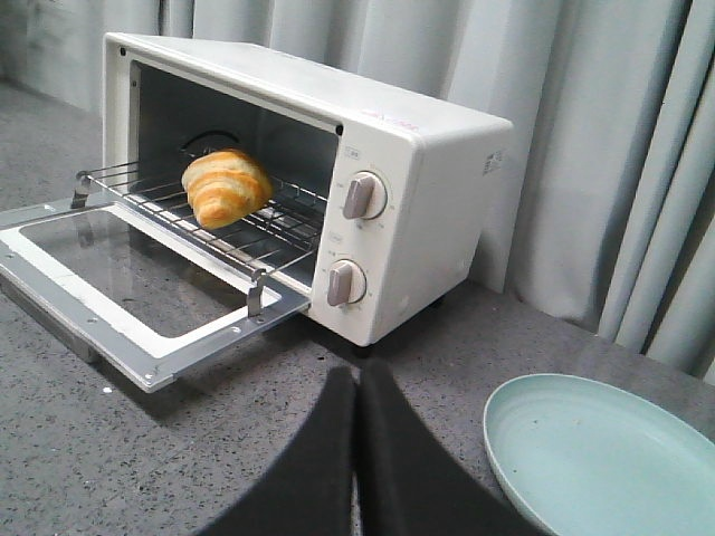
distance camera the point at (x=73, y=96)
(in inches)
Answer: Roughly 38.9 in.
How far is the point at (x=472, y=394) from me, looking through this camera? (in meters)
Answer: Roughly 0.479 m.
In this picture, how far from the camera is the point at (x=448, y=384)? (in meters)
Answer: Roughly 0.483 m.
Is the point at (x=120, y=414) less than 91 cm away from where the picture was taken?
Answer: Yes.
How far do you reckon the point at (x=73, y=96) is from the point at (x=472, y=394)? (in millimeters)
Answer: Roughly 896 mm.
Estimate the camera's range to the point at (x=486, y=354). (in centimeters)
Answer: Roughly 54.4 cm.
